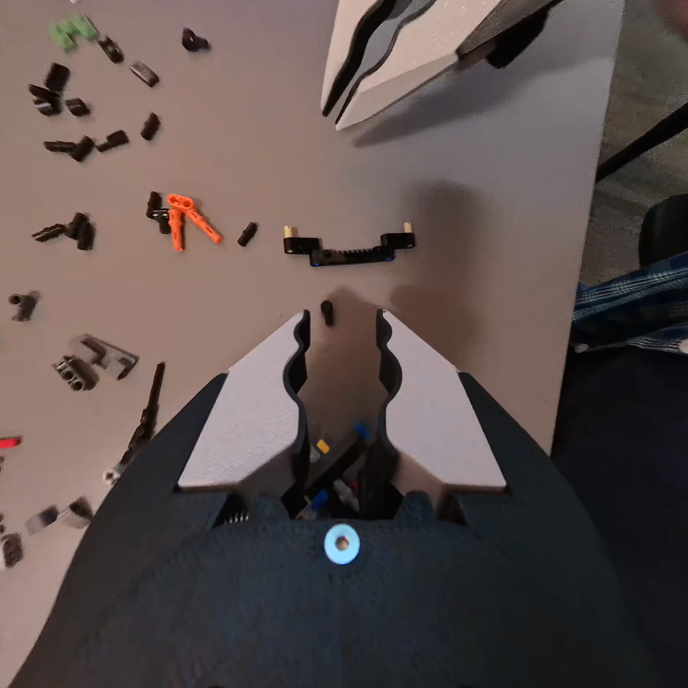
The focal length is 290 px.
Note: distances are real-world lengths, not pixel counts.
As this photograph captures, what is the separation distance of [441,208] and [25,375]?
0.919 ft

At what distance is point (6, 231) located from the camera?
0.17 m

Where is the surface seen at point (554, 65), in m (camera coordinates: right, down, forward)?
(0.161, -0.213, 0.221)

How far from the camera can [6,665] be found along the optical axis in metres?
0.16

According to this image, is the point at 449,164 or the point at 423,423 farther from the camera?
the point at 449,164

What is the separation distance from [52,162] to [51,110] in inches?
1.20

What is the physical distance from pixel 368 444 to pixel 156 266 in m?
0.17

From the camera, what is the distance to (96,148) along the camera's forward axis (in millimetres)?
180

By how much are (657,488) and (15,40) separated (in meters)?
0.47

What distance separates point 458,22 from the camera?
11.5 cm

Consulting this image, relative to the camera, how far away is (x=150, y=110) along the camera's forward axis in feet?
0.61

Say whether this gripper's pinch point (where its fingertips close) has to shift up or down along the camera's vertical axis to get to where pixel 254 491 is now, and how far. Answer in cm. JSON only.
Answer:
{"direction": "down", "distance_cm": 4.8}

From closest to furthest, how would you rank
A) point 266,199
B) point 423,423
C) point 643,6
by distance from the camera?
1. point 423,423
2. point 266,199
3. point 643,6

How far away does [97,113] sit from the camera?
0.601 feet

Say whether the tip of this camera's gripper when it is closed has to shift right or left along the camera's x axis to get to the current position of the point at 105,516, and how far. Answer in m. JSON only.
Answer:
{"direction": "left", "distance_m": 0.047}

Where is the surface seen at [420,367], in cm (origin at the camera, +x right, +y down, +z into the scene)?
(2.5, 0.8, 9.5)

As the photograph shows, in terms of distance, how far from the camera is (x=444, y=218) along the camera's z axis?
0.20m

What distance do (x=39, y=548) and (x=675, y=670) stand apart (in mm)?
336

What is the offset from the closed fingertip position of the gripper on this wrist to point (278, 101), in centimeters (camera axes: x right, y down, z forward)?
(-4.4, -14.9, 4.5)

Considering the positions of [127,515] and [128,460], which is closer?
[127,515]

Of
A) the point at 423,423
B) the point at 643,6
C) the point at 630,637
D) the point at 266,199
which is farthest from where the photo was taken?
the point at 643,6

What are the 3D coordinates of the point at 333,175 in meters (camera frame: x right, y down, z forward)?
(-0.007, -0.115, 0.197)

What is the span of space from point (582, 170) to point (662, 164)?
1482 mm

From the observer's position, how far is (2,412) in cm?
16.5

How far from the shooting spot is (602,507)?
17.5cm

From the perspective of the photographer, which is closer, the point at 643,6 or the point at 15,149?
the point at 15,149

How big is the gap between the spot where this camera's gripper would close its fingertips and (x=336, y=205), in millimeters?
90
